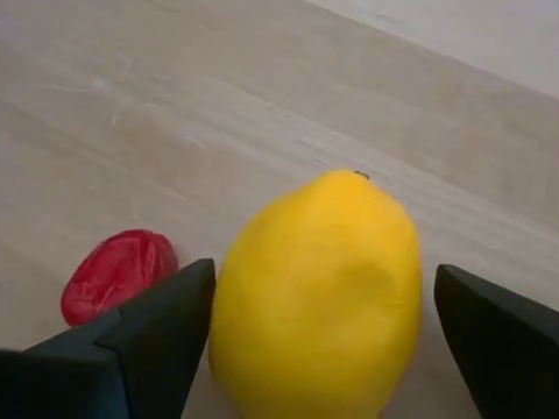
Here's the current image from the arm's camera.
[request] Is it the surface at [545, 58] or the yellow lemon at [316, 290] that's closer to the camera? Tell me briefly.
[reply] Going with the yellow lemon at [316, 290].
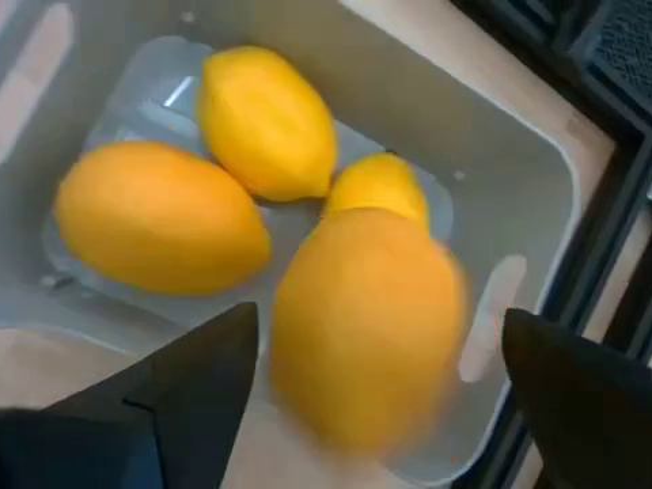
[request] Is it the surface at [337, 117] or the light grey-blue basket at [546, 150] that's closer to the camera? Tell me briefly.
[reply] Going with the light grey-blue basket at [546, 150].
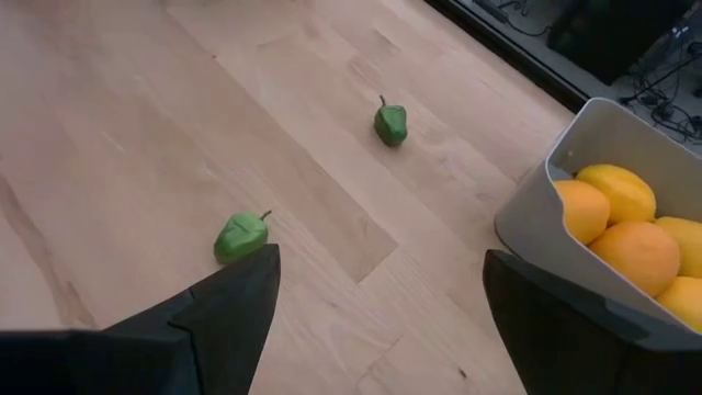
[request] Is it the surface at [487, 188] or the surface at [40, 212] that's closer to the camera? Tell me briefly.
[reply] Going with the surface at [40, 212].
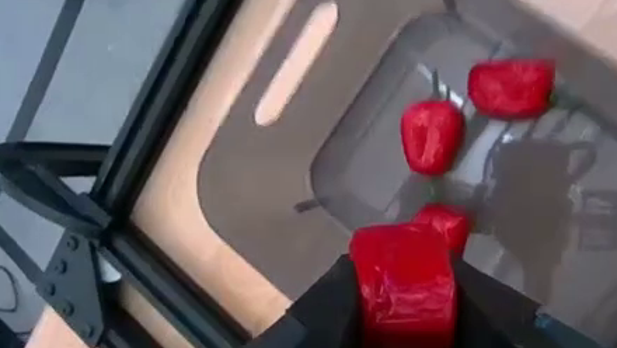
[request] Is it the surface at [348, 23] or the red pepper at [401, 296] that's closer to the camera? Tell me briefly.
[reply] Going with the red pepper at [401, 296].
